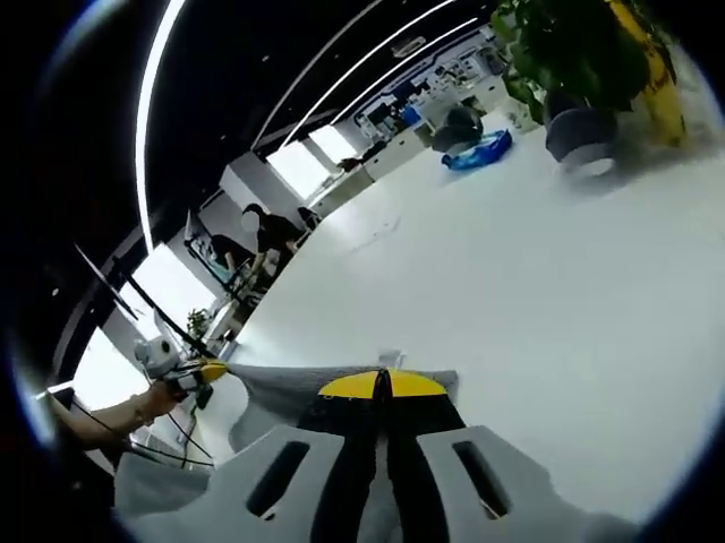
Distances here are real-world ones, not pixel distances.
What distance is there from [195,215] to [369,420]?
2165 millimetres

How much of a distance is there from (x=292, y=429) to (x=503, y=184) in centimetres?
38.4

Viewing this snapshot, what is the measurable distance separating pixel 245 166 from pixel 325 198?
214.5cm

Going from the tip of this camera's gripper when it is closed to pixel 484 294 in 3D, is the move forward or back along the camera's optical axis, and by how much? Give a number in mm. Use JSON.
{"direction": "forward", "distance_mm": 83}

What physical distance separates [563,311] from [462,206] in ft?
0.848

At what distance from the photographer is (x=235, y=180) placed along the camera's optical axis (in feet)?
12.530

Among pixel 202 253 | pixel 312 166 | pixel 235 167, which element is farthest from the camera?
pixel 312 166

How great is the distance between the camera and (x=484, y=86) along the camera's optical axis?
5.766 feet

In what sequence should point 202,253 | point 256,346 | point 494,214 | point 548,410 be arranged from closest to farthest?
point 548,410 < point 494,214 < point 256,346 < point 202,253

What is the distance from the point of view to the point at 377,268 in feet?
1.336

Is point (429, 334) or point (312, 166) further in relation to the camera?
point (312, 166)

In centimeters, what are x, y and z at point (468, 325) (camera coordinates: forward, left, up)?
(19.9, -8.2, -5.6)

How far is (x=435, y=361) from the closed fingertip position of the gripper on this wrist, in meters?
0.083

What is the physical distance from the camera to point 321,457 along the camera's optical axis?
0.044 metres

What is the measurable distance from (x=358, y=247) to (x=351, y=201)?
24.49 inches

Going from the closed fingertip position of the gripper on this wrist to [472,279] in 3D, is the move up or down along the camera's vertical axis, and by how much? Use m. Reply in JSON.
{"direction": "up", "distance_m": 0.038}

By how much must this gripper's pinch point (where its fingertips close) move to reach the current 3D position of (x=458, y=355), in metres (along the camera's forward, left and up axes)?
(0.054, -0.057, -0.022)

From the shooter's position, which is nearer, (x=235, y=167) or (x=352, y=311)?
(x=352, y=311)

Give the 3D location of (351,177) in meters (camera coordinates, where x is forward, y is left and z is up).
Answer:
(3.086, 0.336, 1.165)

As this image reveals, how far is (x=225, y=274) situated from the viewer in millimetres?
1815

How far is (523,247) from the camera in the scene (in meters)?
0.213

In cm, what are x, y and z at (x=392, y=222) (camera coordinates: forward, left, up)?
(52.9, -3.5, 9.1)

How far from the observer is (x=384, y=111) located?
4844 millimetres

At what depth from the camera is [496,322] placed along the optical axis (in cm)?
17.8

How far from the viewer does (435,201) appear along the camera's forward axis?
17.65 inches

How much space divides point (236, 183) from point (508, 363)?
16.178 feet

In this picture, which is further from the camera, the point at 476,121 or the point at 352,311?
the point at 476,121
